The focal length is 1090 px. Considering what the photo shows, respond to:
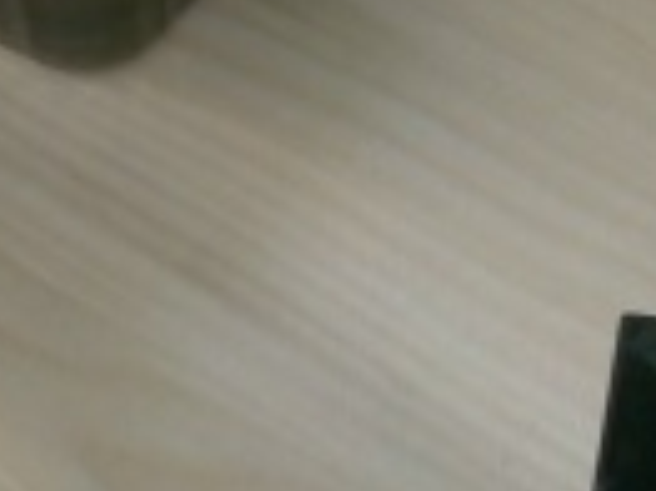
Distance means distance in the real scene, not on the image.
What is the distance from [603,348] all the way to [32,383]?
0.14 m

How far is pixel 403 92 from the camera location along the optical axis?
30.2cm

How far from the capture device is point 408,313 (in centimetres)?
27.2

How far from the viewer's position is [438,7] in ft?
1.04

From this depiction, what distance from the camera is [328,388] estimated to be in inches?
10.25

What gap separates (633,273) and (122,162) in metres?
0.13

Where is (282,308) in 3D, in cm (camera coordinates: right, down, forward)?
(-1.2, 1.5, 26.8)

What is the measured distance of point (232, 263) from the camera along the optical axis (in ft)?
0.89

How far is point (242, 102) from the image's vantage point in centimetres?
29.4

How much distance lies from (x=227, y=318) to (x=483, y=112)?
9.0cm

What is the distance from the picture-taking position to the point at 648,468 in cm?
9.6

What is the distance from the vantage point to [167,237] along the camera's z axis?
273mm

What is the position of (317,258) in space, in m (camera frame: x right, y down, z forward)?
(-0.004, 0.003, 0.276)

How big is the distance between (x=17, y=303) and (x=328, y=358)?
77mm

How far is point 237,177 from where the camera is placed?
28.3 cm

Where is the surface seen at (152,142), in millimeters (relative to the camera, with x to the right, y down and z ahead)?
(-47, -27, 285)
